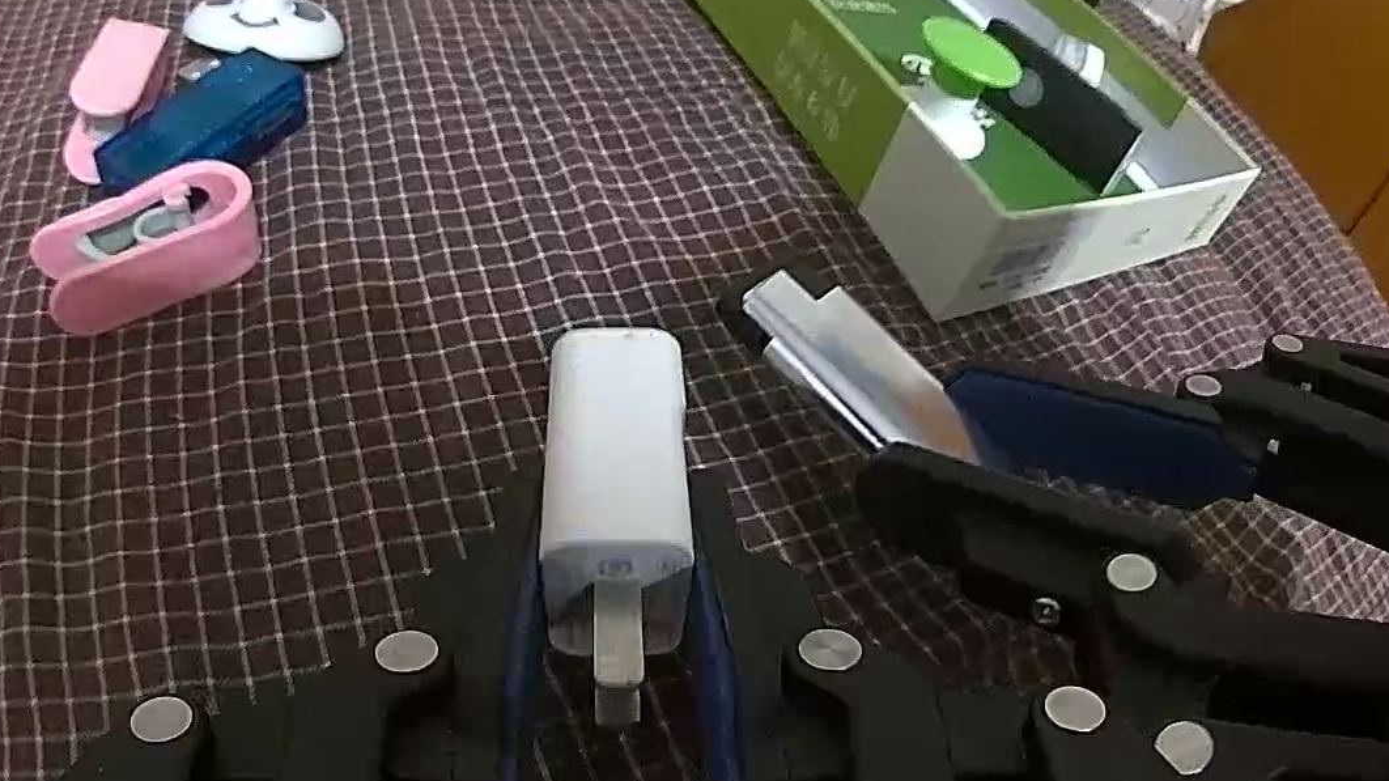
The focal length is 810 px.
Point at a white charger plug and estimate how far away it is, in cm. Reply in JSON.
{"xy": [616, 459], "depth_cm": 10.2}
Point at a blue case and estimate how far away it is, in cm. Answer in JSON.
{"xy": [204, 139], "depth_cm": 15.7}
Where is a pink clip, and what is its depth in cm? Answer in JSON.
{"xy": [152, 250], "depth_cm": 13.5}
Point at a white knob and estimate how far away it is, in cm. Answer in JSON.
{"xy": [266, 24], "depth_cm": 18.3}
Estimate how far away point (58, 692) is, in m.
0.092
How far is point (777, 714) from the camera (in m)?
0.070
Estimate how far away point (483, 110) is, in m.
0.199
